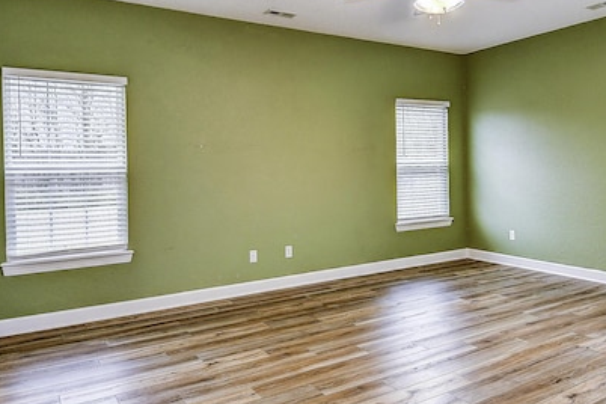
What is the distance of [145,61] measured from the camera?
15.8 ft

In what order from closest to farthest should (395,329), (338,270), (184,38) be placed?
(395,329) → (184,38) → (338,270)

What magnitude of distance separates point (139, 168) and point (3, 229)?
1.12 metres

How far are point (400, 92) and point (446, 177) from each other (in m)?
1.32

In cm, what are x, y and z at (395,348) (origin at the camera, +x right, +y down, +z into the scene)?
(66, 103, 369)

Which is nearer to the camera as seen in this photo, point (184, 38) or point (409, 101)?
point (184, 38)

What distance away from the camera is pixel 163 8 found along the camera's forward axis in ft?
15.9

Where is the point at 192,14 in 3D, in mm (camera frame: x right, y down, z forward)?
(-1052, -1806, 4984)

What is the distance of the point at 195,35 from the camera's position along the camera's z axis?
5012mm

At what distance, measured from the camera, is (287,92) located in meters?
5.53

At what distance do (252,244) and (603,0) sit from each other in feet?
13.6

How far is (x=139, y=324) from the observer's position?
4536mm

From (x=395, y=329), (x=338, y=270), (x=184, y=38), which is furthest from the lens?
(x=338, y=270)

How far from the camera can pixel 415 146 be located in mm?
6436

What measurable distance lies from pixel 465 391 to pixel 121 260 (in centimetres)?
313

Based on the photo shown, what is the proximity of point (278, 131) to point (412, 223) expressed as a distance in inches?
83.3

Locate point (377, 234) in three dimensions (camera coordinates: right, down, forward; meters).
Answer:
(0.91, 0.38, 6.19)

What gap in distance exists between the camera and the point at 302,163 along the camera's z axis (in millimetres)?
5672

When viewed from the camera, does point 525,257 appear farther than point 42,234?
Yes

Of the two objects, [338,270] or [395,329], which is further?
[338,270]

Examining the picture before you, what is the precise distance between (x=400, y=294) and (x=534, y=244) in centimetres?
203

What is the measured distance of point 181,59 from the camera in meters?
4.97

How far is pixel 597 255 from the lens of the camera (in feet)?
17.3
